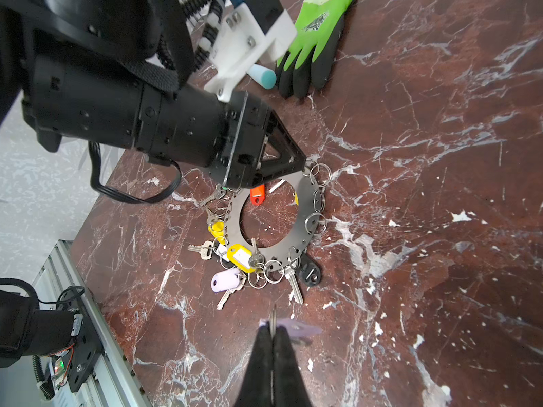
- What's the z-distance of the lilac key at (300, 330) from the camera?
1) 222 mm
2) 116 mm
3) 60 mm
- 1
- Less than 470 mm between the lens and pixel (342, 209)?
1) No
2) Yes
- 2
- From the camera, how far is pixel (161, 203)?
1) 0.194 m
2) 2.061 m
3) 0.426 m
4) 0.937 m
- 3
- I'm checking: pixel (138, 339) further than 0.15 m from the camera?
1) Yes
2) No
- 1
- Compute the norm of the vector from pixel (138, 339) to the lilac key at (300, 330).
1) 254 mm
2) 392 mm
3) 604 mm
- 1
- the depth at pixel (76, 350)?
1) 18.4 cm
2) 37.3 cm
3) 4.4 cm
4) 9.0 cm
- 2
